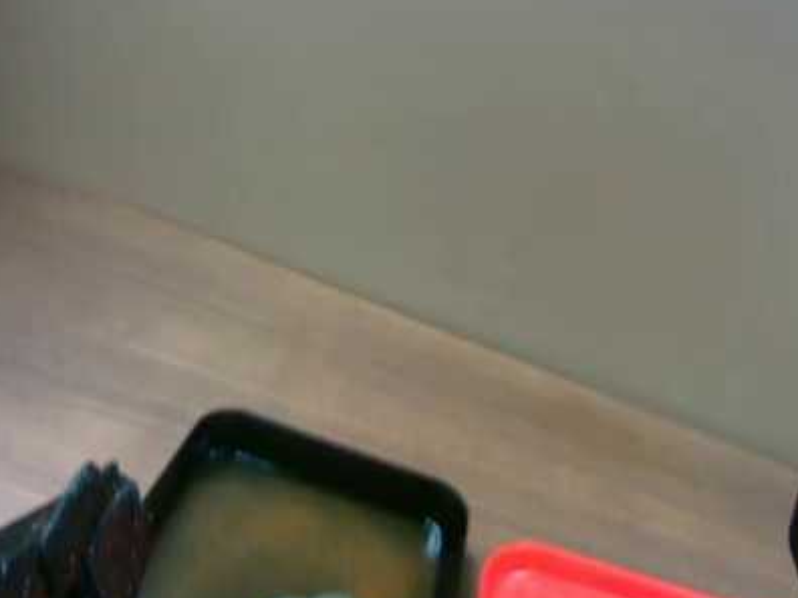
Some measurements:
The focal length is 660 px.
Up or down from the gripper's aim in the wrist cam: how far to the red tray at (555, 594)?
A) 324 millimeters down B) 324 millimeters up
=> A
How far to the side of the end effector does the red tray at (555, 594) lie?
A) 59 millimeters to the left B) 59 millimeters to the right
=> B
What is the projected distance from the fingertips to the red tray at (555, 594) along the approach direction?
A) 141 millimeters B) 238 millimeters C) 49 millimeters D) 83 millimeters
=> B
